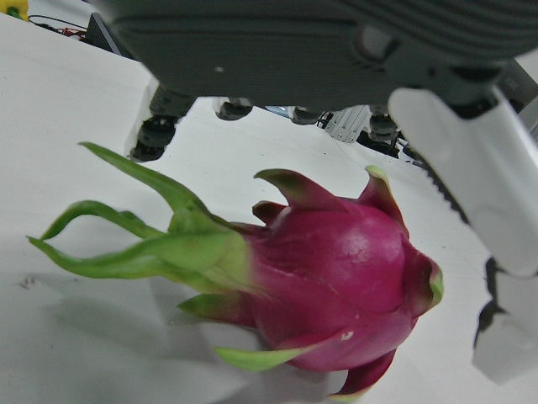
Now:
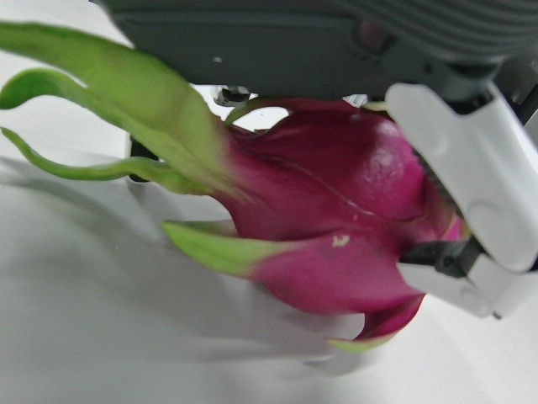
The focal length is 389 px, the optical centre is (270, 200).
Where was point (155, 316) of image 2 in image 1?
[202, 383]
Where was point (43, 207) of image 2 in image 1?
[105, 294]
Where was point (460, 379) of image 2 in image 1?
out of view
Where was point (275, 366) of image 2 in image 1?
out of view
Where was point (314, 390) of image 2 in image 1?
out of view
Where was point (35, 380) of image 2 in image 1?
out of view
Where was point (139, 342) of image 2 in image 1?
out of view
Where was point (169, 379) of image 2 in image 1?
out of view
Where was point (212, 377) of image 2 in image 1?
out of view
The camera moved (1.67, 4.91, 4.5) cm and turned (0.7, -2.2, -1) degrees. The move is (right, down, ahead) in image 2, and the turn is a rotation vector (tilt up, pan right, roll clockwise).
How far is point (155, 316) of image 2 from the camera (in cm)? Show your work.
Same point in image 1: (202, 383)
Lens distortion: small
Without the rotation = (202, 383) rotated by (-0.7, 2.2, 1) degrees = (214, 387)
Shift in y = 387 - 316 = 71 px
Pixels from centre = 387 - 200 = 187 px
Depth = (focal length * move down - pixels from centre * move ahead) / shift = (389 * 4.91 - 187 * 4.5) / 71 = (1909.99 - 841.5) / 71 = 1068.49 / 71 = 15.0 cm
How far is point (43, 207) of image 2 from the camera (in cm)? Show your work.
Same point in image 1: (105, 294)
Lens distortion: small
Without the rotation = (105, 294) rotated by (-0.7, 2.2, 1) degrees = (120, 295)
Shift in y = 295 - 207 = 88 px
Pixels from centre = 295 - 200 = 95 px
Depth = (focal length * move down - pixels from centre * move ahead) / shift = (389 * 4.91 - 95 * 4.5) / 88 = (1909.99 - 427.5) / 88 = 1482.49 / 88 = 16.8 cm
